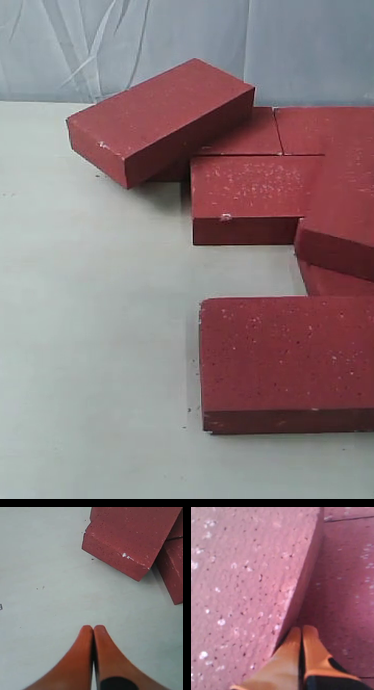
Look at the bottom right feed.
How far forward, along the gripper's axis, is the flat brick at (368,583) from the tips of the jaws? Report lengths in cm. 3.2 centimetres
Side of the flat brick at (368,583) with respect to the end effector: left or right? Right
